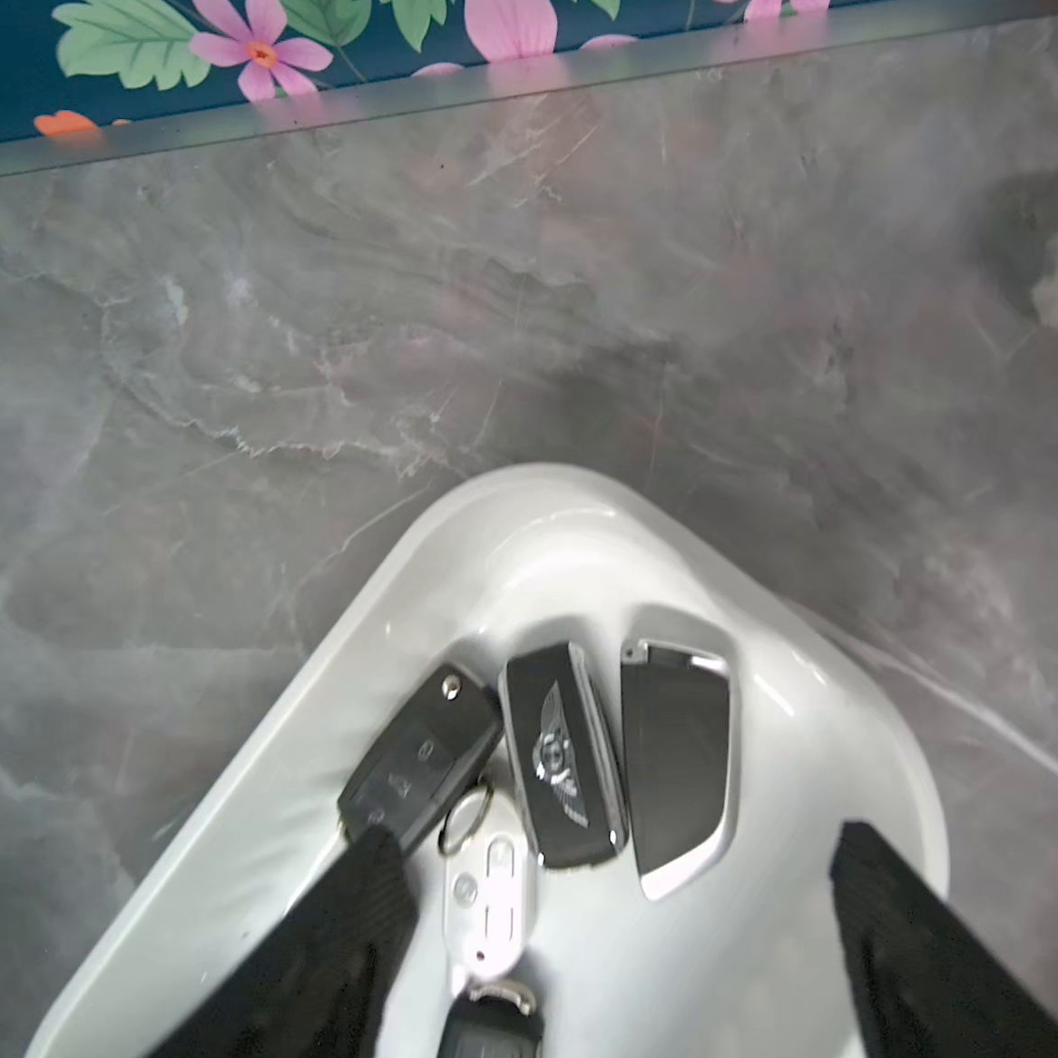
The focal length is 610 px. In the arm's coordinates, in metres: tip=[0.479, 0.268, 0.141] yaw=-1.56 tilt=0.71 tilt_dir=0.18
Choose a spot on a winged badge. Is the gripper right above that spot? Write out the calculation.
Winged badge: pixel (560, 753)
Spot straight below the gripper: (645, 762)
Error right in the image ≈ -0.027 m
Error up in the image ≈ 0.002 m
Image right, in the arm's axes = (cos(yaw), sin(yaw)) = (cos(-1.56), sin(-1.56)) = (0.011, -1.000)
Image up, in the arm's axes = (-sin(yaw), cos(yaw)) = (1.000, 0.011)
Move = error right × image right + error up × image up = -0.027 × (0.011, -1.000) + 0.002 × (1.000, 0.011) = (0.002, 0.027) m
Goal = tip + move = (0.479, 0.268) + (0.002, 0.027) = (0.481, 0.295) m
Distance to move = √(0.002² + 0.027²) = 0.027 m
Lined up (within 0.02 m)? 0.027 ≥ 0.02, so no
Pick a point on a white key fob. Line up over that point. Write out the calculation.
White key fob: pixel (492, 894)
Spot straight below the gripper: (645, 762)
Error right in the image ≈ -0.052 m
Error up in the image ≈ -0.041 m
Image right, in the arm's axes = (cos(yaw), sin(yaw)) = (cos(-1.56), sin(-1.56)) = (0.011, -1.000)
Image up, in the arm's axes = (-sin(yaw), cos(yaw)) = (1.000, 0.011)
Move = error right × image right + error up × image up = -0.052 × (0.011, -1.000) + (-0.041) × (1.000, 0.011) = (-0.042, 0.052) m
Goal = tip + move = (0.479, 0.268) + (-0.042, 0.052) = (0.437, 0.320) m
Distance to move = √((-0.042)² + 0.052²) = 0.067 m
Lined up to begin with (within 0.02 m)? 0.067 ≥ 0.02, so no
